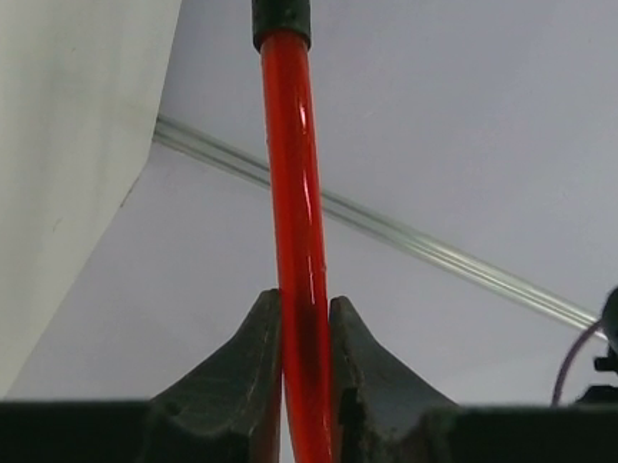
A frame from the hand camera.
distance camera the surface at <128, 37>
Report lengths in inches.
19.9 in
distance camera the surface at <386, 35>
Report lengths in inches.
27.3 in
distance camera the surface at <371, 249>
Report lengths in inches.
36.7 in
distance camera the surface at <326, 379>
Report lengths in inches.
5.3 in
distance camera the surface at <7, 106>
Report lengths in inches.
13.2 in
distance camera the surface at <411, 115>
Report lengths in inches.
30.5 in
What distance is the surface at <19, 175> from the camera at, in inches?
15.8 in
